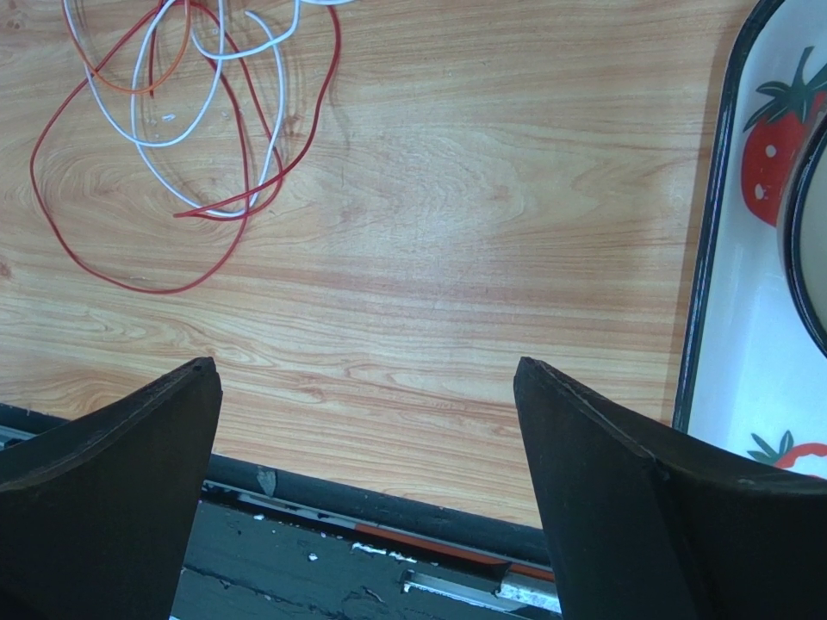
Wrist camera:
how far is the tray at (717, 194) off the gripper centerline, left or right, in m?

Right: 0.126 meters.

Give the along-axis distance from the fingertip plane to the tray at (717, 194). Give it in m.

Roughly 0.076 meters.

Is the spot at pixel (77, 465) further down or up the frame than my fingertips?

Down.

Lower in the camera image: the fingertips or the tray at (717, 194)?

The fingertips.

